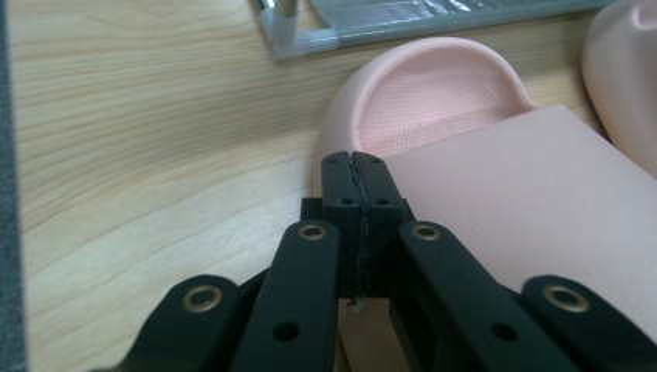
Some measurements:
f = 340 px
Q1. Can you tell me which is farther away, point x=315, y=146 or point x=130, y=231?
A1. point x=315, y=146

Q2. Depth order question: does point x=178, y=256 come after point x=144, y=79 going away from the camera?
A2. no

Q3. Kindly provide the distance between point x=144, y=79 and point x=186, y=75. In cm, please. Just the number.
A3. 1.8

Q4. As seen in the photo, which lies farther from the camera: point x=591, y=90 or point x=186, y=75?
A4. point x=591, y=90

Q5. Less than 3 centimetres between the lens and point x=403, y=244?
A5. no

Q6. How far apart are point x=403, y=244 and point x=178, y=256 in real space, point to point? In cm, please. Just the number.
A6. 9.4

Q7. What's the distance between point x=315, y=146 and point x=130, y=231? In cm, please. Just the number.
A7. 8.4

